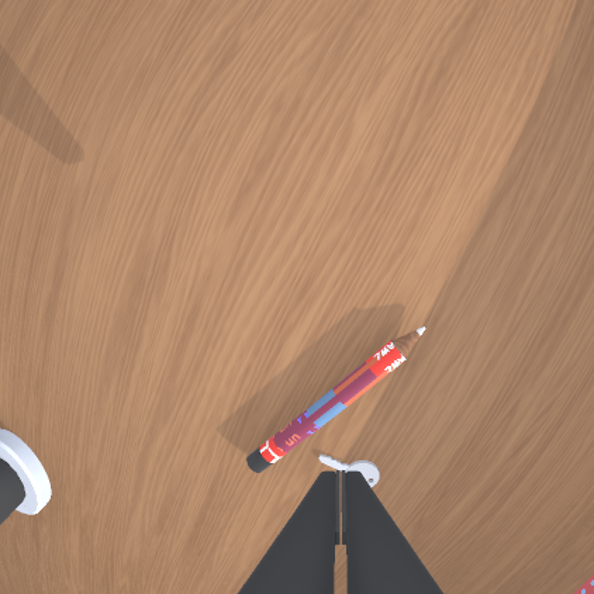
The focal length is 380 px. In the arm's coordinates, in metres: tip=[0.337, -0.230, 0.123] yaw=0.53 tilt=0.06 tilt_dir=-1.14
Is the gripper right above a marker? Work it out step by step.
Marker: at (334, 401)
Spot straight below the gripper: (341, 395)
Offset right in the image ≈ -0.005 m
Offset up in the image ≈ -0.004 m
Image right, in the arm's axes = (cos(yaw), sin(yaw)) = (cos(0.53), sin(0.53)) = (0.863, 0.506)
Image up, in the arm's axes = (-sin(yaw), cos(yaw)) = (-0.506, 0.863)
Move = offset right · image right + offset up · image up = -0.005 · (0.863, 0.506) + (-0.004) · (-0.506, 0.863) = (-0.002, -0.006) m
Goal = tip + move = (0.337, -0.230) + (-0.002, -0.006) = (0.335, -0.236) m
Length of the move = √((-0.002)² + (-0.006)²) = 0.006 m
Lined up (within 0.02 m)? 0.006 < 0.02, so yes
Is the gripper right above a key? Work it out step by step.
Key: at (359, 465)
Spot straight below the gripper: (341, 395)
Offset right in the image ≈ 0.011 m
Offset up in the image ≈ -0.058 m
Image right, in the arm's axes = (cos(yaw), sin(yaw)) = (cos(0.53), sin(0.53)) = (0.863, 0.506)
Image up, in the arm's axes = (-sin(yaw), cos(yaw)) = (-0.506, 0.863)
Move = offset right · image right + offset up · image up = 0.011 · (0.863, 0.506) + (-0.058) · (-0.506, 0.863) = (0.039, -0.044) m
Goal = tip + move = (0.337, -0.230) + (0.039, -0.044) = (0.376, -0.274) m
Length of the move = √(0.039² + (-0.044)²) = 0.059 m
Lined up (within 0.02 m)? 0.059 ≥ 0.02, so no
